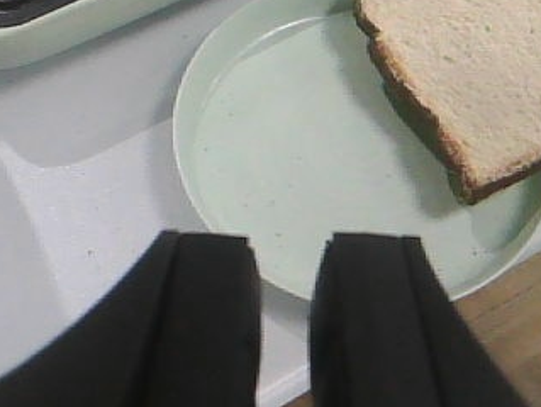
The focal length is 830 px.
the surface at (238, 99) camera range: 421 mm
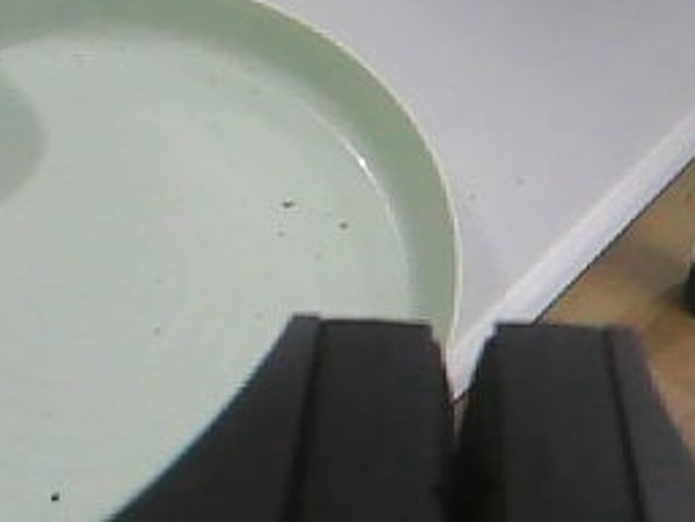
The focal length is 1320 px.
the surface at (417, 480) camera range: 93 mm
